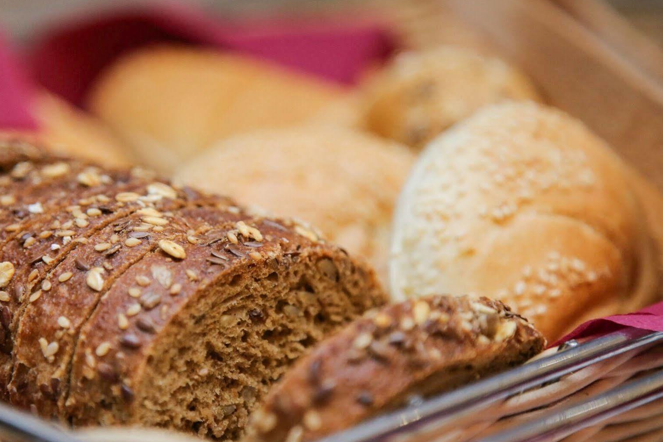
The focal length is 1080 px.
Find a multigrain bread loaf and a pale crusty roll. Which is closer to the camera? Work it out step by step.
Multigrain bread loaf: pixel (106, 282), depth ~ 29.2 cm
Pale crusty roll: pixel (200, 100), depth ~ 52.2 cm
Comparison: 29.2 < 52.2
Closer: multigrain bread loaf
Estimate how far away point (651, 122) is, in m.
0.380
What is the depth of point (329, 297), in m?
0.312
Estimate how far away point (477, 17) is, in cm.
48.8
